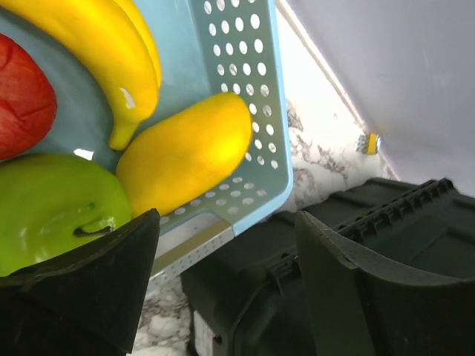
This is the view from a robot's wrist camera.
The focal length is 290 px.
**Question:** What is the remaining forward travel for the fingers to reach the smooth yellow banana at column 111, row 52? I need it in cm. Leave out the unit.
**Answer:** 5.8

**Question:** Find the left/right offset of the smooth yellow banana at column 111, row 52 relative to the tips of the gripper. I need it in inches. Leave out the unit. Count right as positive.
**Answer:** -2.2

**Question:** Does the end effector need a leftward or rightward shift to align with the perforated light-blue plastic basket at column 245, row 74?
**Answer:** right

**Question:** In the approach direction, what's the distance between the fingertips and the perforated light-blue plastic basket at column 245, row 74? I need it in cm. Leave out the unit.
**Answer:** 11.1

